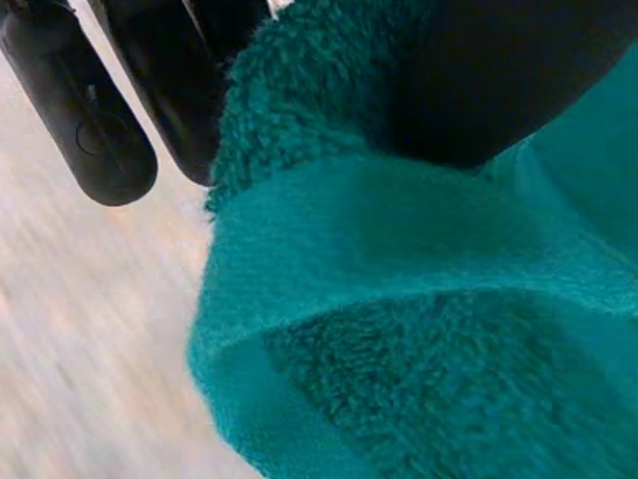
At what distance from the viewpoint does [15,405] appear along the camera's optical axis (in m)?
0.505

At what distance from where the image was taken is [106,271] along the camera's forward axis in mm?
526

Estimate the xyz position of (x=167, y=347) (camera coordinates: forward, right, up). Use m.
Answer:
(0.509, -0.118, -0.084)

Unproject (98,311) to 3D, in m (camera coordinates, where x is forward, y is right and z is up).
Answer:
(0.519, -0.177, -0.058)

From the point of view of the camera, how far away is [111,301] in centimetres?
52.0

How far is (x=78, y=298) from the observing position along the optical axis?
1.714 feet

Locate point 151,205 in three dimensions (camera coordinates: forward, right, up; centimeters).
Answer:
(53.7, -14.0, 2.9)

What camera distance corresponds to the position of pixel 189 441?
492 mm

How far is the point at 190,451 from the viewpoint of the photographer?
490 millimetres

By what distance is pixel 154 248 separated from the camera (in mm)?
529

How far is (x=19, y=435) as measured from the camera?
0.499m

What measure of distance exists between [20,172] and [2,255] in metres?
0.074

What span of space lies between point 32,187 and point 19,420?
0.628 feet

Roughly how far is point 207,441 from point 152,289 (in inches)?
4.90

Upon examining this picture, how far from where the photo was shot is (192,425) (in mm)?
495

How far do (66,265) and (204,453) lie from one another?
18.8cm
